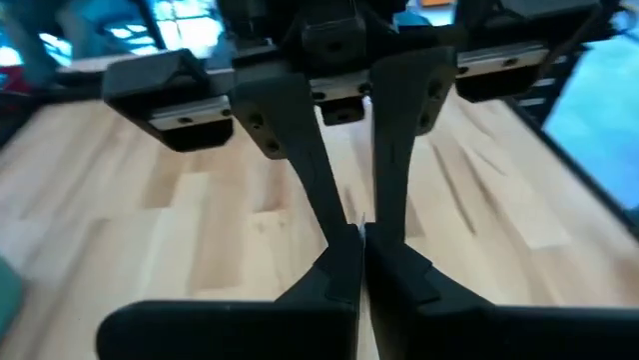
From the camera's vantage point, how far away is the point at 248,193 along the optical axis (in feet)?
1.210

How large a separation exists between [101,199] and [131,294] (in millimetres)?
148

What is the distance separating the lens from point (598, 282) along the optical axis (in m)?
0.269

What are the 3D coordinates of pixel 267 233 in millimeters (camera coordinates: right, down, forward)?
(-56, 51, 327)

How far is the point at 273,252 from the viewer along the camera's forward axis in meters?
0.311

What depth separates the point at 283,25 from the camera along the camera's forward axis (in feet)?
0.433

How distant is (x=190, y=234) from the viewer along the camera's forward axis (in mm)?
332

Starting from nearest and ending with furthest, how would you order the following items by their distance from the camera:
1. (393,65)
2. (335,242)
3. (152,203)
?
(335,242) → (393,65) → (152,203)

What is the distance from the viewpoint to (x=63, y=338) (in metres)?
0.264

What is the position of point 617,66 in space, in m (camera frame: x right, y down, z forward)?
(1.765, -0.697, 1.915)

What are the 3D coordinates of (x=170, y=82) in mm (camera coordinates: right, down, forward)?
(-59, -39, 125)

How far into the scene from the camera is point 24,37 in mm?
1906

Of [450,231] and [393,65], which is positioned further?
[450,231]

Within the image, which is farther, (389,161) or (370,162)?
(370,162)

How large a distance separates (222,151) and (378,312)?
1.259 ft

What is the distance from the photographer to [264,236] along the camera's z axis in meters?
0.325

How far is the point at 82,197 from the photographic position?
381 millimetres

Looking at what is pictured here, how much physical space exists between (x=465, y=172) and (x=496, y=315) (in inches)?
14.46

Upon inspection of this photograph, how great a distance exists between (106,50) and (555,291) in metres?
2.475

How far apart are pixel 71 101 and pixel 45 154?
14.8 cm

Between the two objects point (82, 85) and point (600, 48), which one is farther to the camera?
point (600, 48)

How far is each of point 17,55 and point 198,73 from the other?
8.935ft

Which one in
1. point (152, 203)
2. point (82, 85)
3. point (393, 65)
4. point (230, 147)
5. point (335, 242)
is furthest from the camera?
point (82, 85)
